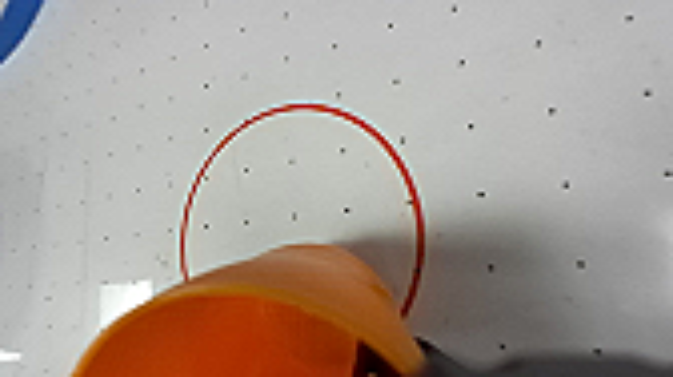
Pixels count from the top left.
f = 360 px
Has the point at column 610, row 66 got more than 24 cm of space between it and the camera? no
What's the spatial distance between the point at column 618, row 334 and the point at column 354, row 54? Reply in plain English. Roughly 13.8 cm.
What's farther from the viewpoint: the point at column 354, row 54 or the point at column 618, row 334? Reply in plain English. It's the point at column 354, row 54.
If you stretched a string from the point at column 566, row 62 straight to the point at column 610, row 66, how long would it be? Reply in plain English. Close to 1.3 cm.
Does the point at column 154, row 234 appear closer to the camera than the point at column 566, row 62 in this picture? no
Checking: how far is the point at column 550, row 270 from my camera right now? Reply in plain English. 11.6 cm, roughly.
